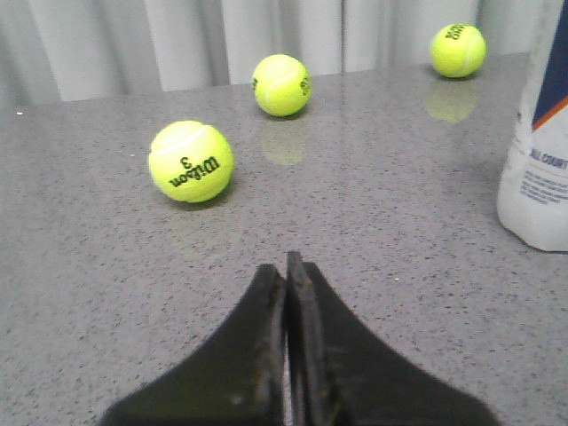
(1) How far does the spot at (524, 108) sit from the spot at (474, 121) (cm)? Format: JSON
Solution: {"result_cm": 21.9}
(2) please estimate depth for the spot at (524, 108)
In cm, please. Format: JSON
Solution: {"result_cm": 26.3}
(3) In terms of depth, which comes first from the camera: the spot at (51, 13) or the spot at (448, 303)? Format: JSON
Solution: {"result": "spot at (448, 303)"}
(4) Is the spot at (55, 97) nearer the camera than the spot at (123, 306), or is it the reverse? Format: JSON
Solution: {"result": "spot at (123, 306)"}
(5) How far into the scene is the spot at (161, 60), counting from the camera (cm)? Format: JSON
Solution: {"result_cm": 58.5}
(6) How far off is the spot at (474, 121) from whoever took this picture (cm)? Format: JSON
Solution: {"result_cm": 47.1}
